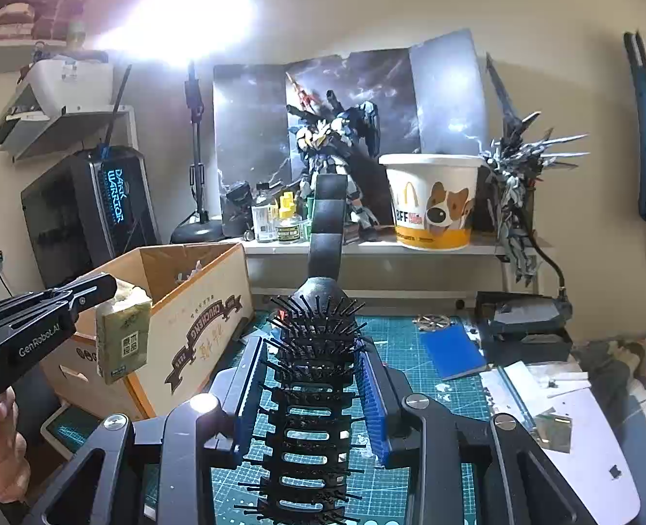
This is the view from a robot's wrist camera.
* **far object point (328, 172) vs point (150, 361):** point (328, 172)
* **point (504, 84) / point (227, 124) distance (millimetres):** 610
* **more distant of point (227, 124) / point (333, 291):** point (227, 124)
* **point (439, 271) distance from lens (millimetres):** 583
* **point (504, 84) depth estimate (millimetres):** 481
